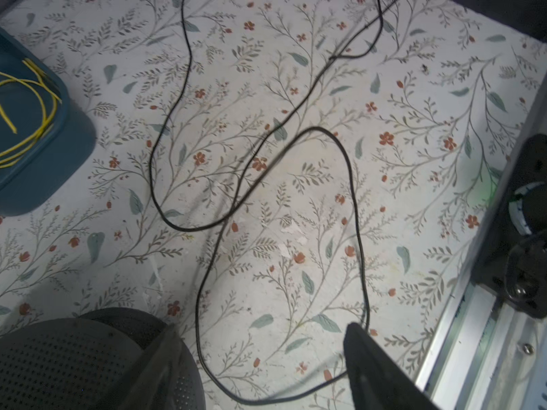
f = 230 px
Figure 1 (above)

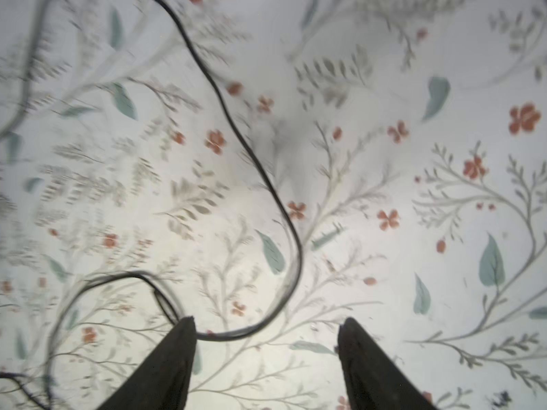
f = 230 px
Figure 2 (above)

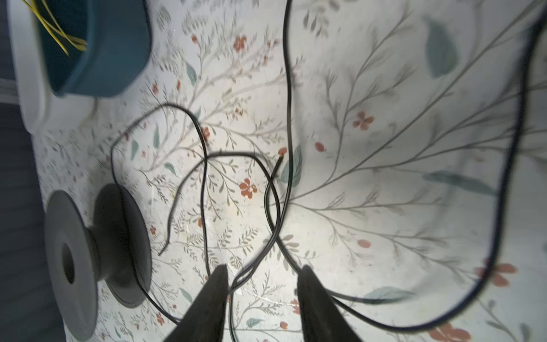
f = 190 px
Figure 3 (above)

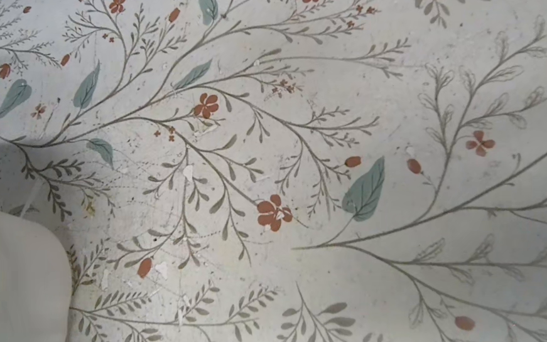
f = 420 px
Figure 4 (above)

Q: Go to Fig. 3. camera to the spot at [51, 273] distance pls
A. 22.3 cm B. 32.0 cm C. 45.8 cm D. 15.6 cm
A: B
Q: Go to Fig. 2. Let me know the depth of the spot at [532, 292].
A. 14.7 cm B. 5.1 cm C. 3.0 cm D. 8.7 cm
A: A
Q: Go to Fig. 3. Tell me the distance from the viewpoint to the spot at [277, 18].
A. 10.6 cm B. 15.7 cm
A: B
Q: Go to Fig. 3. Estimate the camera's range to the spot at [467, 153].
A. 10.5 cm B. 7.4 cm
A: A
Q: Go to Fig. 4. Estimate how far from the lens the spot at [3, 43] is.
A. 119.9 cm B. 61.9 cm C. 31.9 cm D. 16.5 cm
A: C
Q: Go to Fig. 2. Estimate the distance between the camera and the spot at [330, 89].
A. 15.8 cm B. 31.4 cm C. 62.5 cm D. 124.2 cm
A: A
